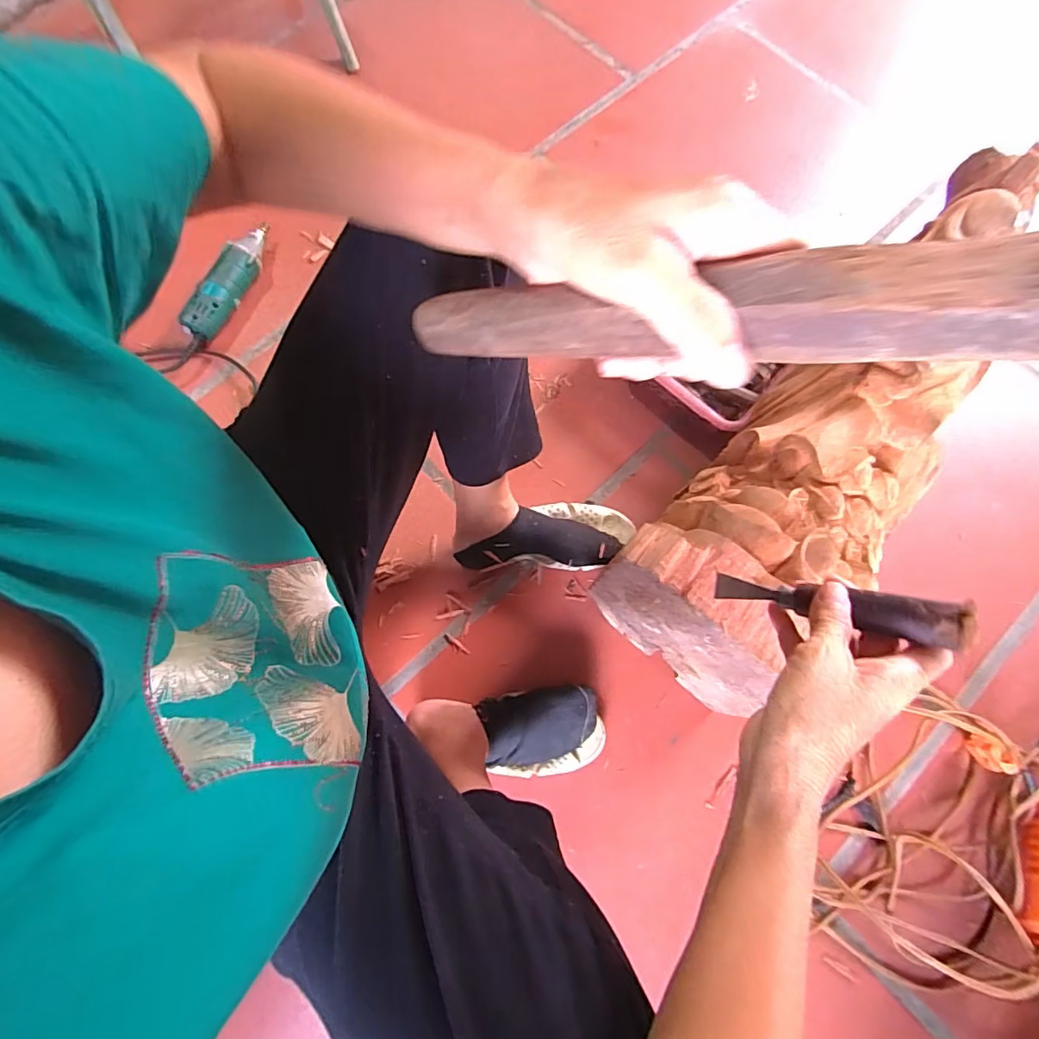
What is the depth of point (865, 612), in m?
0.324
